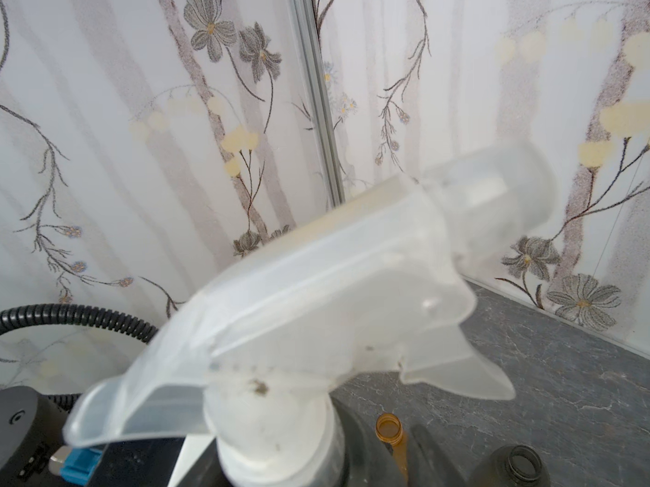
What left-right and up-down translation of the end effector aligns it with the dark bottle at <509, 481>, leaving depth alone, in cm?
Right 18.3 cm and down 21.5 cm.
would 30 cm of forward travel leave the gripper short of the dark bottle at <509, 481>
Nope.
